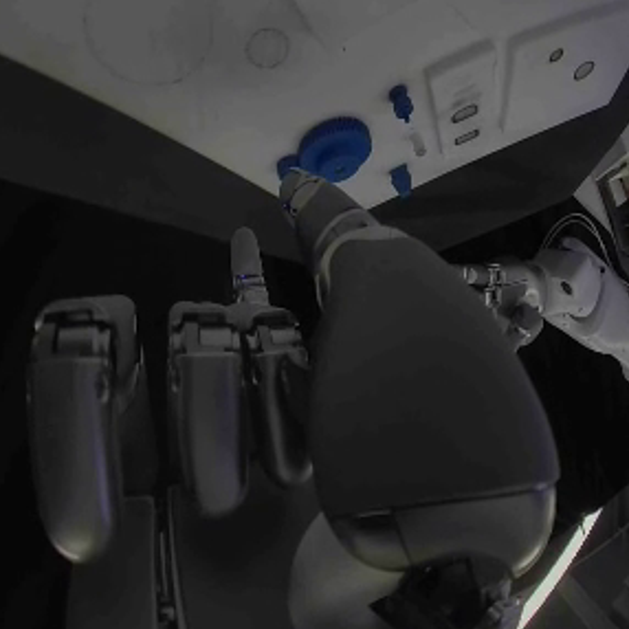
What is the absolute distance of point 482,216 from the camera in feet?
1.698

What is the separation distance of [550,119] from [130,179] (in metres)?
0.419

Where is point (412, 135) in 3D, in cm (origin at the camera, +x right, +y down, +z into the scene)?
(8.8, -12.7, 23.5)

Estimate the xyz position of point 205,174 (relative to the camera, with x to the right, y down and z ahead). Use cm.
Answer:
(-9.3, -9.3, 22.8)

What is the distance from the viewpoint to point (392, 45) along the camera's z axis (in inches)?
5.68

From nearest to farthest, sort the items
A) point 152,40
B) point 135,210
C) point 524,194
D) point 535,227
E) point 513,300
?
point 152,40 < point 135,210 < point 513,300 < point 524,194 < point 535,227

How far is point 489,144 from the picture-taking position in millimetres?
266

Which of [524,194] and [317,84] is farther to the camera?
[524,194]

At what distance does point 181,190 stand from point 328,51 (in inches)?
6.48

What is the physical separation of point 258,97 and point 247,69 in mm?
23

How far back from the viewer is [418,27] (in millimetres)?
133

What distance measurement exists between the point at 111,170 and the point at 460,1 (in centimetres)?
25.9

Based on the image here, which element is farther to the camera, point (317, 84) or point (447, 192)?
point (447, 192)

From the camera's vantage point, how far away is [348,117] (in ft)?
0.659

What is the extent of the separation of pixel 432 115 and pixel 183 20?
19.6cm

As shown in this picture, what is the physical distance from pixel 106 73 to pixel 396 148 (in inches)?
9.37

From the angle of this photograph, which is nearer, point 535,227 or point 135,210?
point 135,210

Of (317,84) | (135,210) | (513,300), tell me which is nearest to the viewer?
(317,84)

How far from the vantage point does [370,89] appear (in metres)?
0.177

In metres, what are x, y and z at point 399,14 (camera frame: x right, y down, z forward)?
(0.047, -0.131, 0.124)

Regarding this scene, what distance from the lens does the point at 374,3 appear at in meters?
0.105

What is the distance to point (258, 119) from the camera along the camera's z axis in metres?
0.183

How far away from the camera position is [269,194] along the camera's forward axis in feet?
0.940
